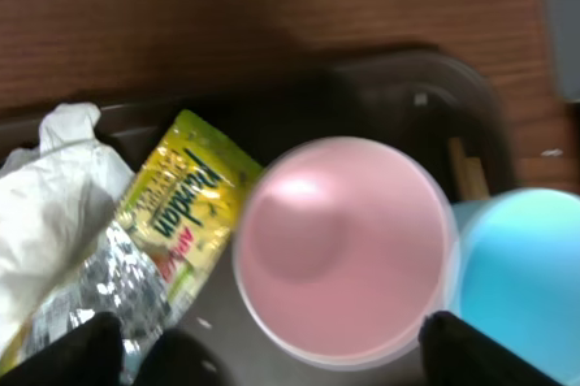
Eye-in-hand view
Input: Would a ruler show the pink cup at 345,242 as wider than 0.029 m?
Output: yes
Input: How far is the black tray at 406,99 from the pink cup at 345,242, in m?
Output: around 0.108 m
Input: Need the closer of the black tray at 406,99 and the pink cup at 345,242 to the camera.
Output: the pink cup
